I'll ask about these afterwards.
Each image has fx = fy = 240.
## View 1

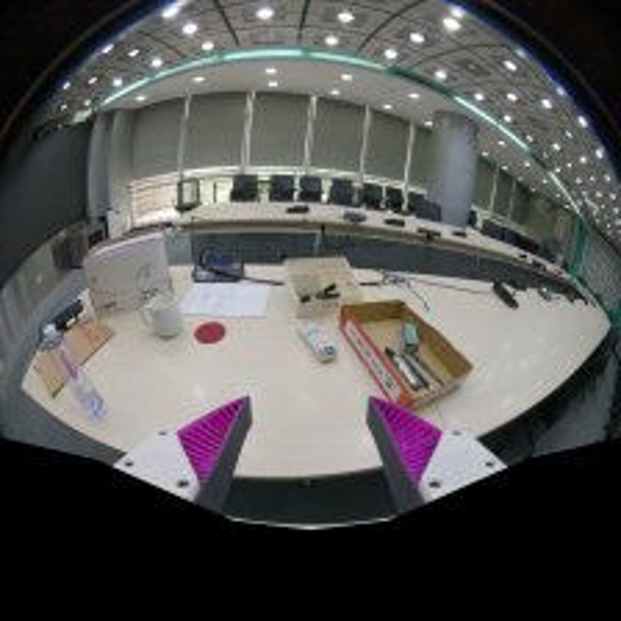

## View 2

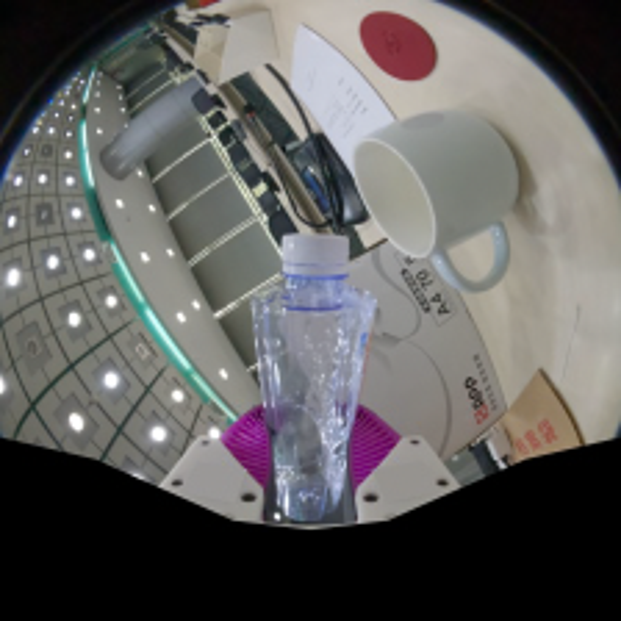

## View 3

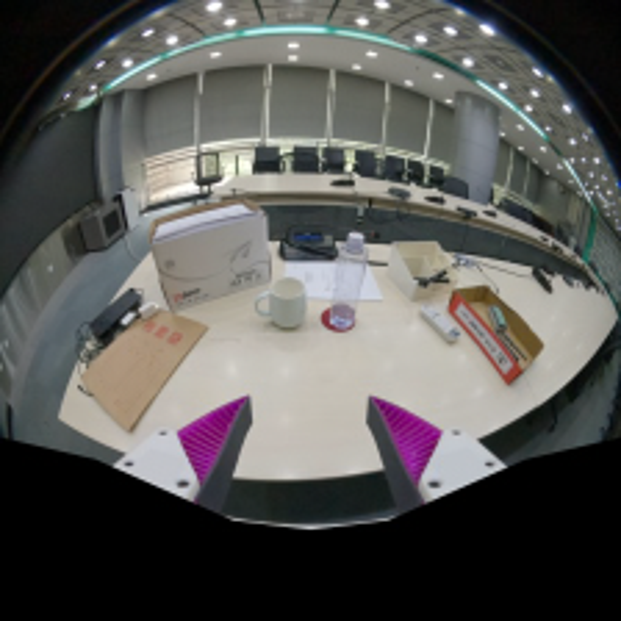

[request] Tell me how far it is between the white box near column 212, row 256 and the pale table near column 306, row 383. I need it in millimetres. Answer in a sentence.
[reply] A string stretched from the white box near column 212, row 256 to the pale table near column 306, row 383 would measure 390 mm.
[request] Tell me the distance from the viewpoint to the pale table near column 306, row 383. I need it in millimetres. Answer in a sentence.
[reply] The pale table near column 306, row 383 has a depth from the camera of 476 mm.
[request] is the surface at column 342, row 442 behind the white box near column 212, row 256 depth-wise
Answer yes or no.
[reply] no
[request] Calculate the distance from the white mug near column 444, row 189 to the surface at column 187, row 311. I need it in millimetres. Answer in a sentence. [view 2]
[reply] In the real scene, the white mug near column 444, row 189 and the surface at column 187, row 311 are separated by 4636 mm, point to point.
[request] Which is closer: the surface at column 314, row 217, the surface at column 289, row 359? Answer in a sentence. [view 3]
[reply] Of the surface at column 314, row 217 and the surface at column 289, row 359, the one in front from the camera's view is the surface at column 289, row 359.
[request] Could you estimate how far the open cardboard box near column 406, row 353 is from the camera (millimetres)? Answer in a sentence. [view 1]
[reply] The distance from the camera to the open cardboard box near column 406, row 353 comes out to 624 mm.
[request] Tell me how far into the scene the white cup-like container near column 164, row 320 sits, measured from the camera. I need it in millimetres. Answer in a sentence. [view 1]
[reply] The picture puts the white cup-like container near column 164, row 320 at a depth of 545 mm.
